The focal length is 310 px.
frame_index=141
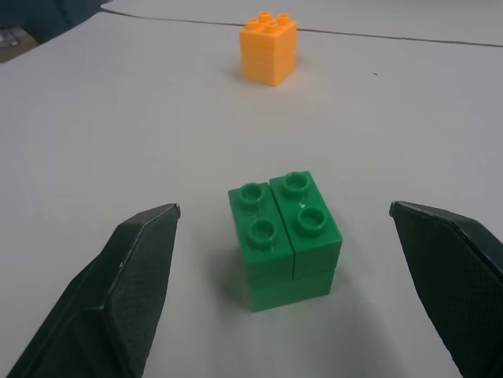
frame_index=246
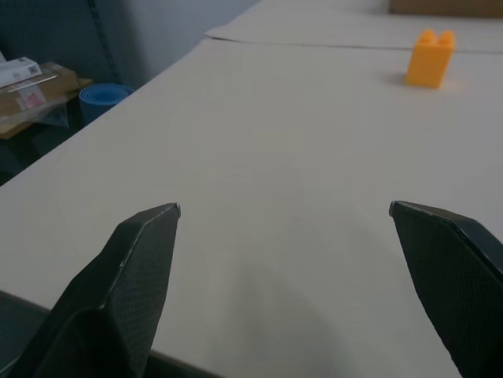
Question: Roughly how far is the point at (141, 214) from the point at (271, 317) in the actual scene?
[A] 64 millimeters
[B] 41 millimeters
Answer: A

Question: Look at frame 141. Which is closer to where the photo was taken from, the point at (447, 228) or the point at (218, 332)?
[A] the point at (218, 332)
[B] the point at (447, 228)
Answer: B

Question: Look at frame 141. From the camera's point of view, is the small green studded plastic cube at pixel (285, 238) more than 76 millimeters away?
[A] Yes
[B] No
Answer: A

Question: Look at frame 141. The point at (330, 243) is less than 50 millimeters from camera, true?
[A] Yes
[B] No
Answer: B

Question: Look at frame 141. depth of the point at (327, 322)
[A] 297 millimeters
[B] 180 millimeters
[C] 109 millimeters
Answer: C

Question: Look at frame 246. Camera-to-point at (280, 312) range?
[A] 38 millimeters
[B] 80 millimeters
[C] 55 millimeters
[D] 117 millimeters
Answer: D

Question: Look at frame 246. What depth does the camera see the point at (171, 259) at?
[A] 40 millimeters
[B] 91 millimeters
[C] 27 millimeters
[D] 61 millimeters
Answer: B

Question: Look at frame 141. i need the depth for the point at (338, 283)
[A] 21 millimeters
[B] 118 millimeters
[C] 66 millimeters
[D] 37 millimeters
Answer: B

